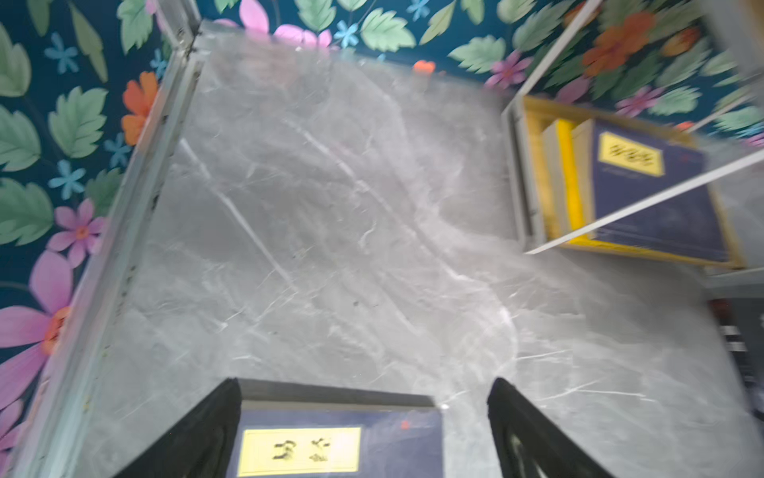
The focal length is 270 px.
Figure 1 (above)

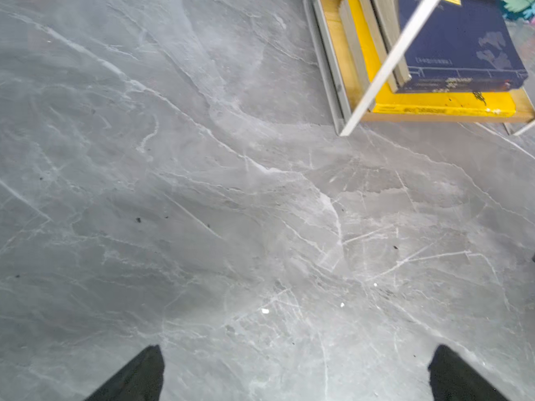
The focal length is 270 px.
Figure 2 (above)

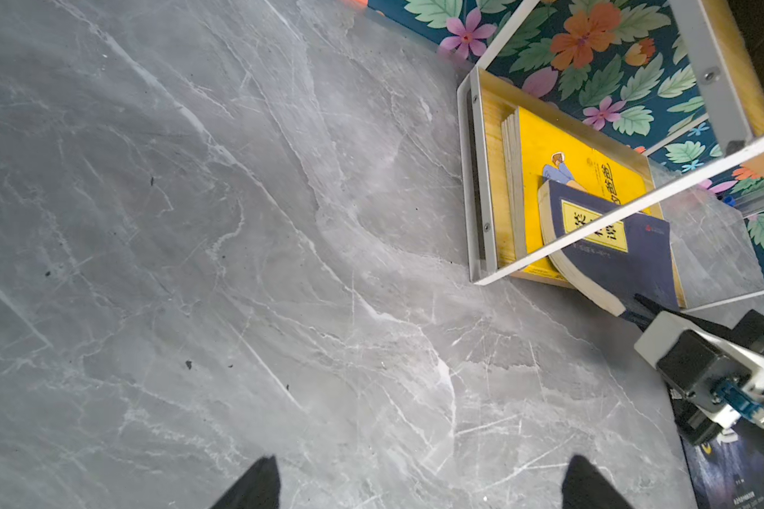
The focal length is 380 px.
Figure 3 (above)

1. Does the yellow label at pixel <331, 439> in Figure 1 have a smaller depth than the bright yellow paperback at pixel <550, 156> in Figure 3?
yep
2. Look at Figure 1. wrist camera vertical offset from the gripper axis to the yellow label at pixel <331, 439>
down: 5.7 inches
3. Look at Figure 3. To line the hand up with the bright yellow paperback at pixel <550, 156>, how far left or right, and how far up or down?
right: 4.8 inches / up: 0.5 inches
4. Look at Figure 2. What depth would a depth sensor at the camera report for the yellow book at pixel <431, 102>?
11.8 inches
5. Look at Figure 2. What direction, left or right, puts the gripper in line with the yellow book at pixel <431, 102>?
right
